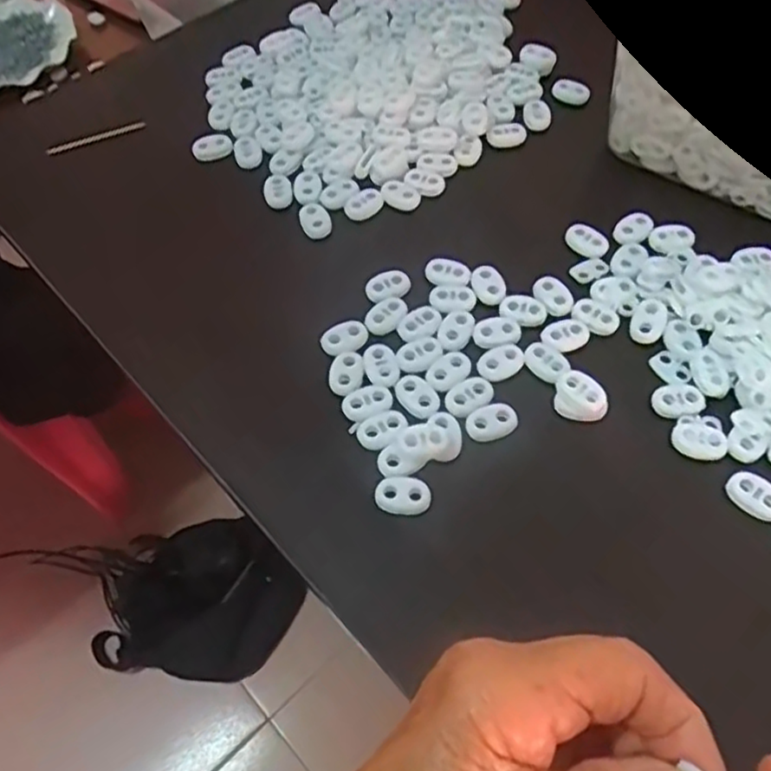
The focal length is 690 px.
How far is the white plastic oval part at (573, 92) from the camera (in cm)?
41.6
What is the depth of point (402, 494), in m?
0.28
